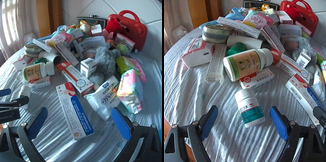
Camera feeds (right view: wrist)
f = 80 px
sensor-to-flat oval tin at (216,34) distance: 17.5 centimeters
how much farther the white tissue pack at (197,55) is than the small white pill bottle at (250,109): 6.0 centimeters
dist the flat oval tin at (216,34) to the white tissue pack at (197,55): 7.4 centimeters
